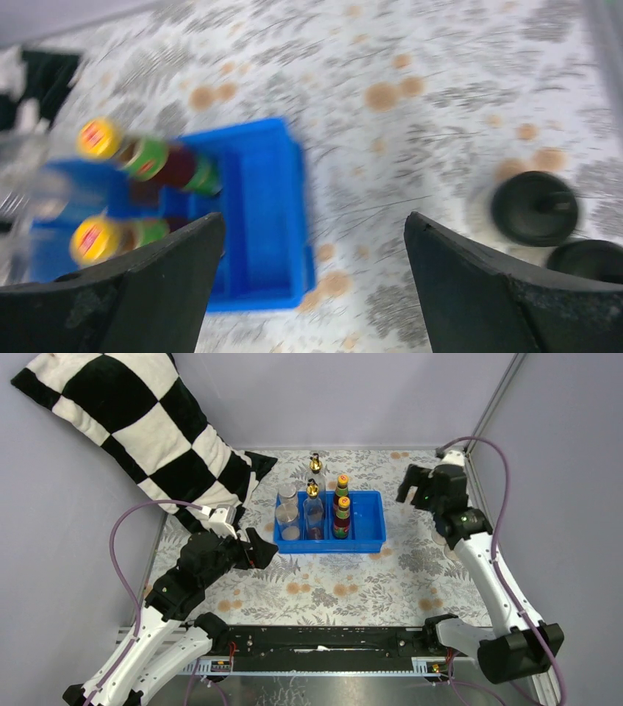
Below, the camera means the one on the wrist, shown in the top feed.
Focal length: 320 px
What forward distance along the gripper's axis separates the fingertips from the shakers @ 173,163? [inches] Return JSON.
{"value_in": 5.4}
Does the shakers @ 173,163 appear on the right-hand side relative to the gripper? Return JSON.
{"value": false}
